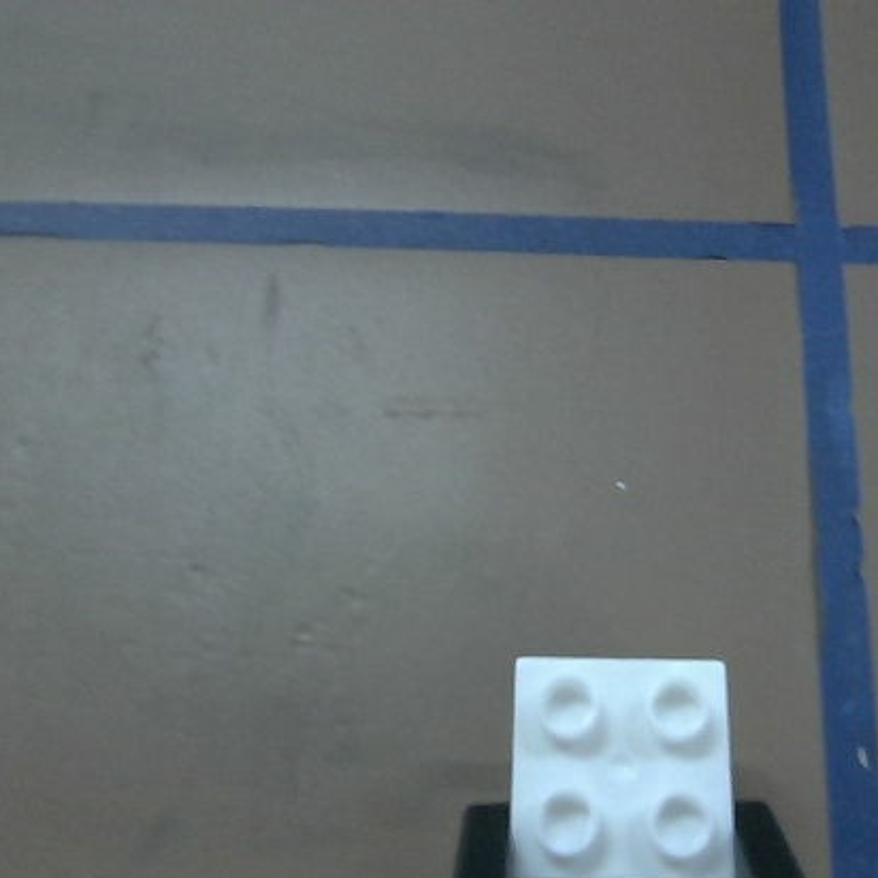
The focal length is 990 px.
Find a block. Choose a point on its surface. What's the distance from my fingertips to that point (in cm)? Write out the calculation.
Where the fingertips would meet: pixel (617, 870), depth ~ 16.0 cm
Block: pixel (621, 787), depth ~ 14.0 cm
Ahead = object depth - fingertip depth = 14.0 - 16.0 = -2.0 cm
Right of the fingertips ~ -0.1 cm
Down from the fingertips ~ -1.9 cm
Distance = sqrt(ahead**2 + right**2 + down**2) = sqrt((-2.0)**2 + (-0.1)**2 + (-1.9)**2) = 2.8 cm
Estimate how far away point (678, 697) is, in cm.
14.5
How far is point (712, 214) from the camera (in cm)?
22.2
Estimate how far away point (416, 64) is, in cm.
24.0
